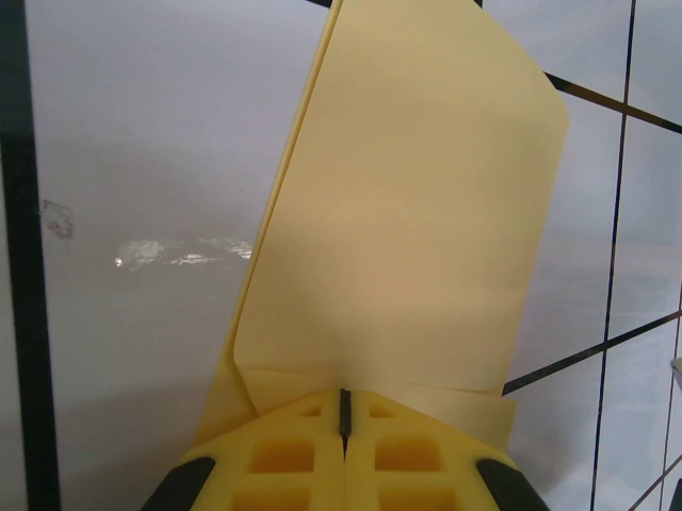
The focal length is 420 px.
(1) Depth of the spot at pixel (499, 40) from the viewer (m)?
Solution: 0.12 meters
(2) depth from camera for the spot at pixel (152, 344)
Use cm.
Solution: 7 centimeters
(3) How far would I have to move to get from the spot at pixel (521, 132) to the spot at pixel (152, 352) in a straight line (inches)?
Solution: 5 inches
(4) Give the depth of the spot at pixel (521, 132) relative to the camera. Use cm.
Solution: 13 centimeters
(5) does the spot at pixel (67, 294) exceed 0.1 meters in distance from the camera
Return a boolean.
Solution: false
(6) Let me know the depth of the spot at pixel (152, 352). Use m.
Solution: 0.07 meters
